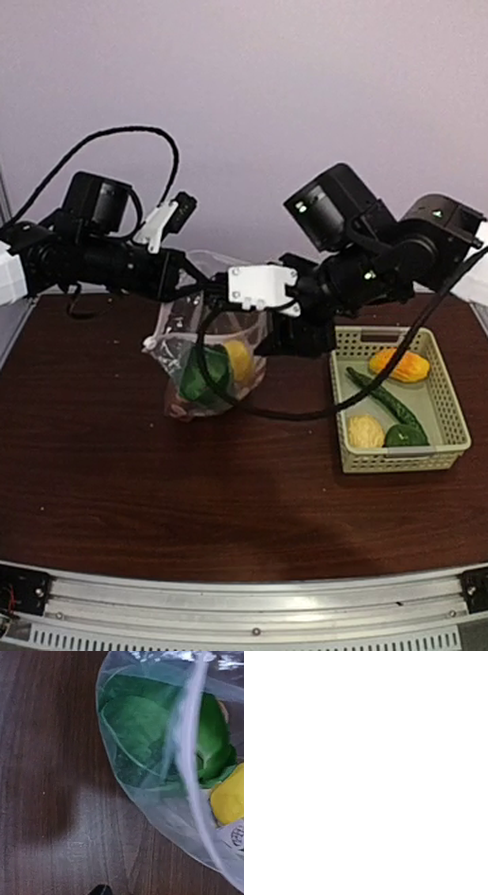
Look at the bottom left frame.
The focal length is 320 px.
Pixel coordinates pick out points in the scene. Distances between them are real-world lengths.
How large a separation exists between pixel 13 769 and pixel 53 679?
0.113 metres

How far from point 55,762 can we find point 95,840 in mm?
100

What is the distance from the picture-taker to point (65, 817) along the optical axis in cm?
36.4

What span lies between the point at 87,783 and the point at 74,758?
0.107ft

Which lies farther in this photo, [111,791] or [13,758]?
[111,791]

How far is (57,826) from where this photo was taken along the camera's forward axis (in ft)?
1.185

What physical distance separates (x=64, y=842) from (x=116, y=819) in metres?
0.066

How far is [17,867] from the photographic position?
0.347 metres

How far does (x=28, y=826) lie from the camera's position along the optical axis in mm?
353

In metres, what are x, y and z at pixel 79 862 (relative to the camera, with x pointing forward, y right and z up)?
(0.365, -0.053, -0.103)

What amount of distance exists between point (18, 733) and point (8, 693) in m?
0.048

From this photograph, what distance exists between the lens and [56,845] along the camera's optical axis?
0.360 meters

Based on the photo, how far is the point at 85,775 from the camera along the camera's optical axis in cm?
37.2

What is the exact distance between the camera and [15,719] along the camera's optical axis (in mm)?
353

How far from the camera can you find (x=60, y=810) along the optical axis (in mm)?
363

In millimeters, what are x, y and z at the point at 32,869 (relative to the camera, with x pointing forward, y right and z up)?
(351, -105, -110)

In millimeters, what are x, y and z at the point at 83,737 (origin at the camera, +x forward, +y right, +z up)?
(373, -45, 40)

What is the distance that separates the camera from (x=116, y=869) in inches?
14.83

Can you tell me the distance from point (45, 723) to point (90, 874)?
180mm
